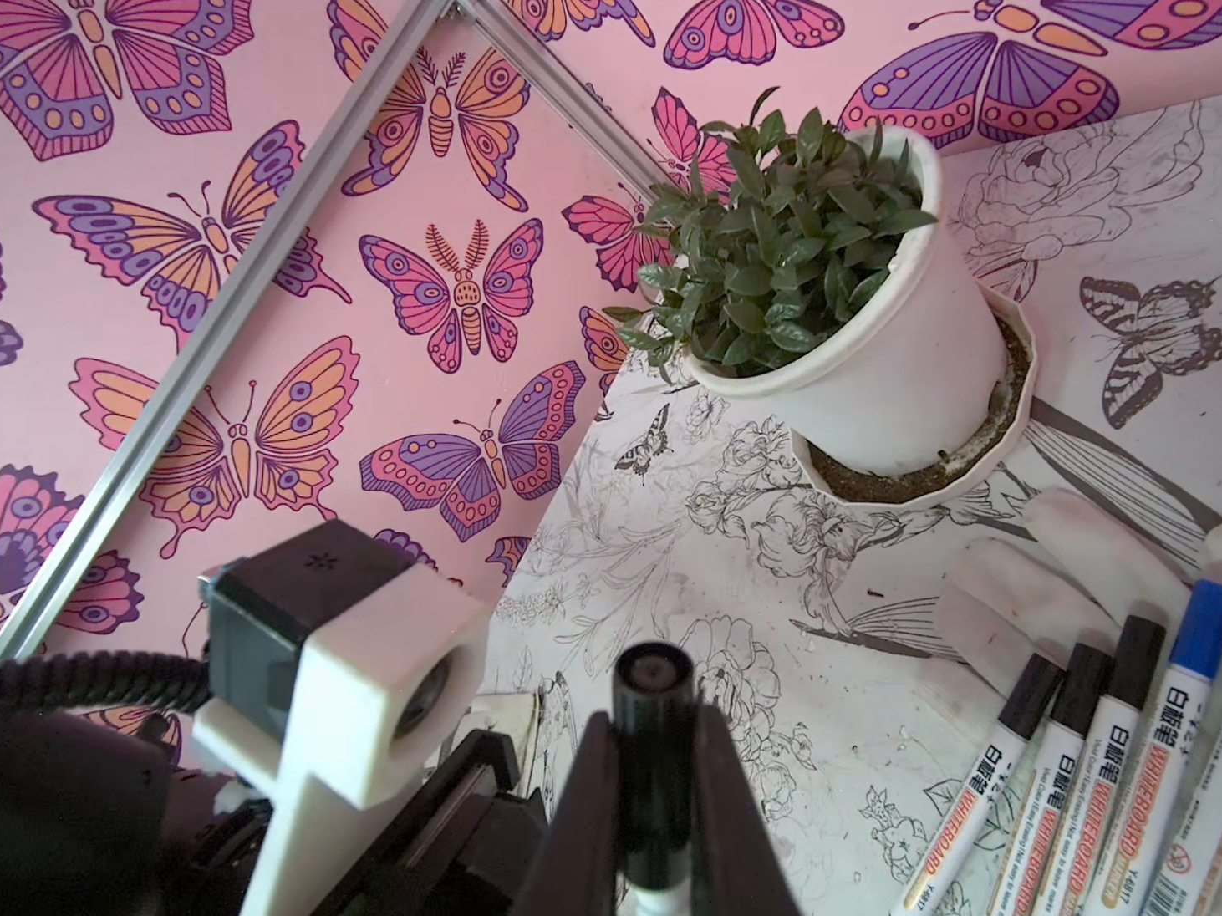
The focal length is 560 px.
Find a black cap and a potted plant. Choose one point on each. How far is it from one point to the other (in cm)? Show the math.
Black cap: pixel (1041, 679), depth ≈ 25.3 cm
Potted plant: pixel (817, 307), depth ≈ 29.6 cm
Gap in the image plane ≈ 18.6 cm
Depth gap = 29.6 - 25.3 = 4.3 cm
Total distance = sqrt(gap in the image plane^2 + depth gap^2) = sqrt(18.6^2 + 4.3^2) = 19.1 cm
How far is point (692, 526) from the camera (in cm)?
49.6
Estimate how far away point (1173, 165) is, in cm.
32.9
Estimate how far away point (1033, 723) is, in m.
0.25
